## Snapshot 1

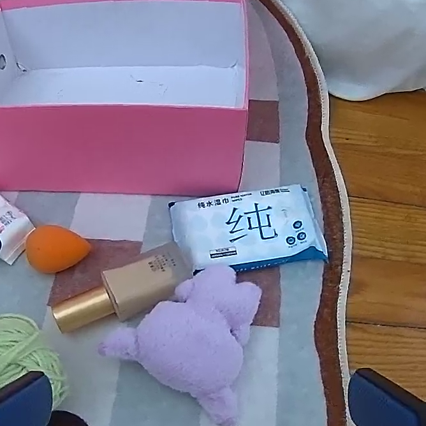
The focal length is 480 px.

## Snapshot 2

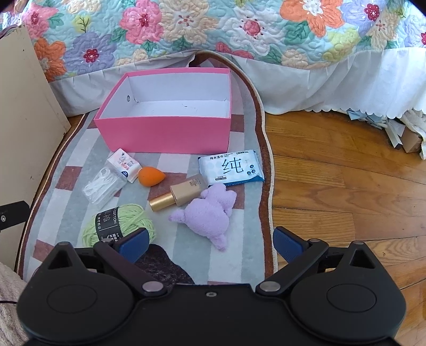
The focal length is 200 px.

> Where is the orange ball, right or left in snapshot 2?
left
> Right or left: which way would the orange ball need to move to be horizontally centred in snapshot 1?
right
